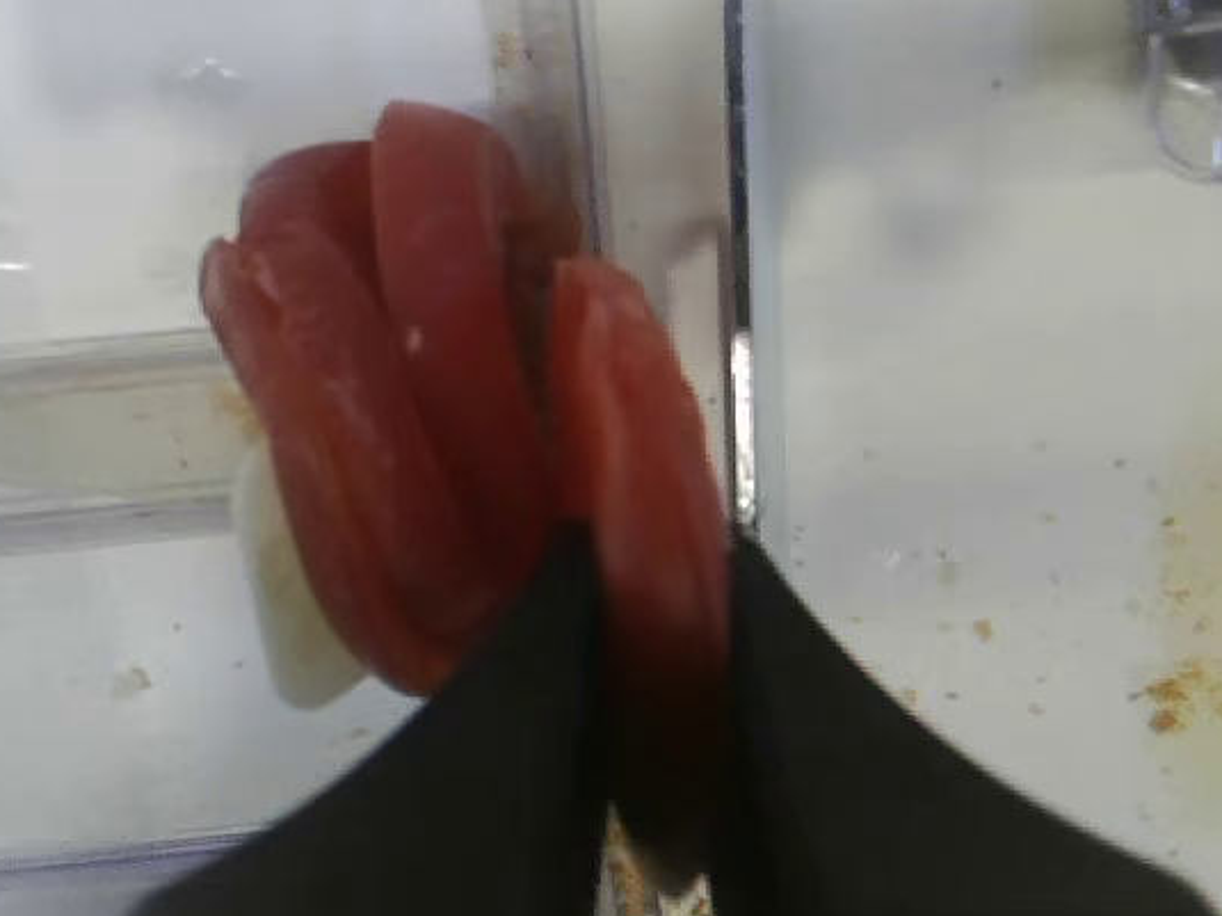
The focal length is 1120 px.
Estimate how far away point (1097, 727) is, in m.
0.221
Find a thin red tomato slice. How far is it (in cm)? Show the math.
Pixel: (640, 478)
Edge pixels: (604, 572), (726, 553)
Size in pixels = √((726 − 604)² + (572 − 553)²) = 123 px
True size ≈ 1.2 cm
Depth = focal length × true size ÷ size in pixels = 1120 × 1.2 ÷ 123 = 10.9 cm
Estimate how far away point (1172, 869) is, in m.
0.232
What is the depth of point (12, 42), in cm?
17.6
